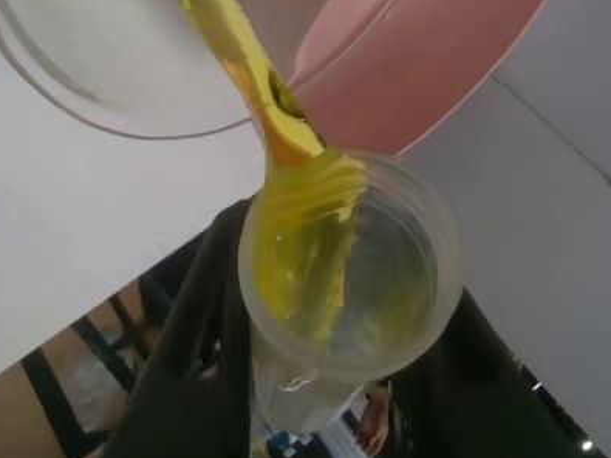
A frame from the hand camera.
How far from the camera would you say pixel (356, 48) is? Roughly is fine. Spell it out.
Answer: Twenty-six centimetres
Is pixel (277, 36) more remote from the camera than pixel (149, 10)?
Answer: No
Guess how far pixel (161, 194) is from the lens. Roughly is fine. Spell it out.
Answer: Twenty-nine centimetres
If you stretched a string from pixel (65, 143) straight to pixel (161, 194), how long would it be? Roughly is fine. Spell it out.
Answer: Eight centimetres
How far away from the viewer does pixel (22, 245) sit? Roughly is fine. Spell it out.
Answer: Twenty-five centimetres
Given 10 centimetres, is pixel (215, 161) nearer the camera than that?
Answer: No
